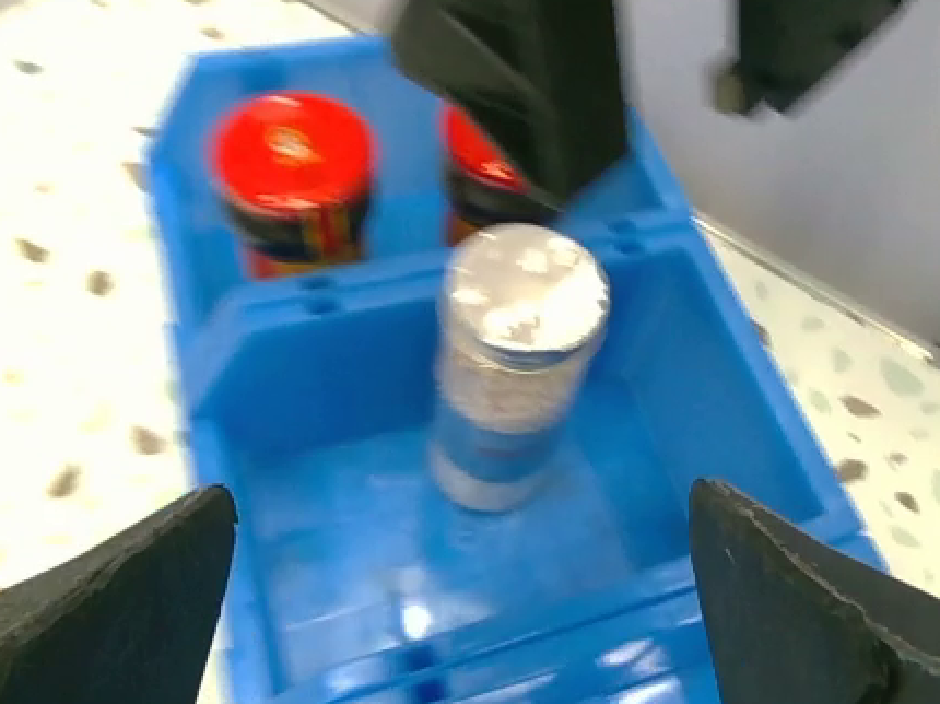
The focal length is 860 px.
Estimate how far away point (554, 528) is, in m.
0.419
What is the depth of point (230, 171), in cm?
33.6
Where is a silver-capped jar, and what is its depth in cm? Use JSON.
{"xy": [523, 309], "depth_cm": 30.0}
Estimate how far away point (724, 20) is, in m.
0.490
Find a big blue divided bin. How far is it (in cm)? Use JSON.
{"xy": [388, 613], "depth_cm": 38.7}
